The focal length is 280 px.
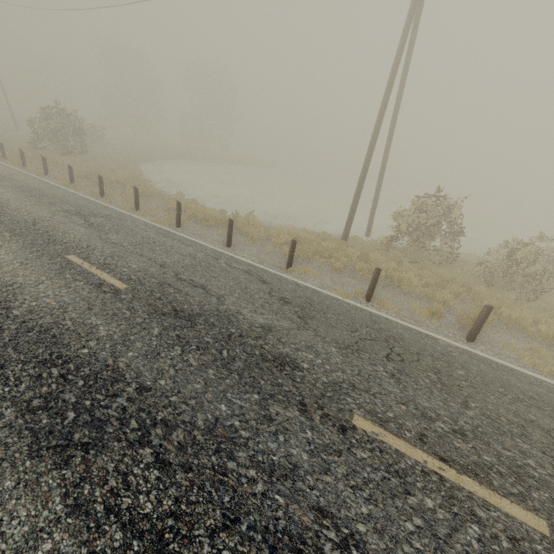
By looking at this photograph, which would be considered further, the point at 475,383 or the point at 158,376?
the point at 475,383

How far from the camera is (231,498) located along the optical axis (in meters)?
2.87

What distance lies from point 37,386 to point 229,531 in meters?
3.07

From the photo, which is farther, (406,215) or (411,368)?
(406,215)

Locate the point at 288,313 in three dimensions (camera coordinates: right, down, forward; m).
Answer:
(0.26, 0.82, 6.18)

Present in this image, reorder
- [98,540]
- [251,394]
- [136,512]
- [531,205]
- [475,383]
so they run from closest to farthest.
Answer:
1. [98,540]
2. [136,512]
3. [251,394]
4. [475,383]
5. [531,205]

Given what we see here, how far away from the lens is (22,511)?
2.55 metres

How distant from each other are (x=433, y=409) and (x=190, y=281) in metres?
5.51

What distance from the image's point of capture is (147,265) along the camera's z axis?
7.14 meters

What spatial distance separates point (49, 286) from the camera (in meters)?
5.62

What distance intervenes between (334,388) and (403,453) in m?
1.20

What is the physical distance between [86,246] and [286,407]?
6977 millimetres

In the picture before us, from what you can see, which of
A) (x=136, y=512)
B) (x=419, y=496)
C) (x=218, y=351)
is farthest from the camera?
(x=218, y=351)

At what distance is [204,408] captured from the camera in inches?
147

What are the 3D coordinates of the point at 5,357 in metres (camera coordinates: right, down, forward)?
(-3.91, 1.16, 4.00)

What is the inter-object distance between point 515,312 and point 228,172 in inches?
1238

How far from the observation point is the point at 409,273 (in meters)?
8.70

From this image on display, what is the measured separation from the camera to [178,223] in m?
10.9

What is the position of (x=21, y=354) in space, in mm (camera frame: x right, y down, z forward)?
(-3759, 1138, 4070)

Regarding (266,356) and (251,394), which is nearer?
(251,394)

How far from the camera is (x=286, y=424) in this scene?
369 cm

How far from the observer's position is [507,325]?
800 cm
